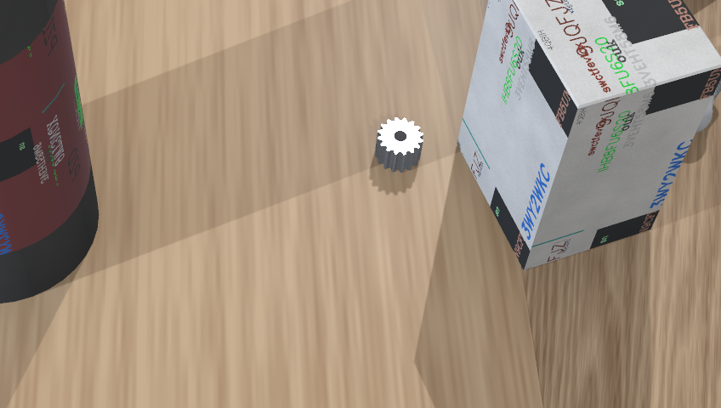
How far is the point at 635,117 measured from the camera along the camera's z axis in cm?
54.4

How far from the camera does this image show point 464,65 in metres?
0.688

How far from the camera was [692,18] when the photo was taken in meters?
0.549

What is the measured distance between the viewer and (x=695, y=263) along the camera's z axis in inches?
24.89

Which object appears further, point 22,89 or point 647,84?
point 647,84

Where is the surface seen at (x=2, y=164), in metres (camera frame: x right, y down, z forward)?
(-0.136, -0.015, 0.515)

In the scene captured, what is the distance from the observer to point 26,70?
486 mm

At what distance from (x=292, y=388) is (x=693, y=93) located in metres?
0.208

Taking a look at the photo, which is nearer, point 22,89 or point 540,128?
point 22,89

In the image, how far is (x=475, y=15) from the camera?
70.7 cm

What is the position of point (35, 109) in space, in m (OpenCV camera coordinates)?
(-0.121, -0.035, 0.505)

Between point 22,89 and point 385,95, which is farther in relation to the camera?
point 385,95

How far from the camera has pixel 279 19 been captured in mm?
696

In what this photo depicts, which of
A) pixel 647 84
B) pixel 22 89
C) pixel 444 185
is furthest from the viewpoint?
pixel 444 185

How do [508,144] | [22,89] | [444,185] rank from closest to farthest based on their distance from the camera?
[22,89], [508,144], [444,185]

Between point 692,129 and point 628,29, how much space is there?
0.190 ft

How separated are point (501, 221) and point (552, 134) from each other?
3.56 inches

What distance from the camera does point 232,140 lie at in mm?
652

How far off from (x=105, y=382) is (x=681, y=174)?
0.292 meters

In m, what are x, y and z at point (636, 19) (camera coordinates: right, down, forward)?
(0.111, -0.074, 0.547)

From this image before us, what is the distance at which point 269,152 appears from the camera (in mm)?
650

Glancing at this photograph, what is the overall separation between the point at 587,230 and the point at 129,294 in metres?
0.207

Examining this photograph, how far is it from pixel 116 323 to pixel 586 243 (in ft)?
0.706
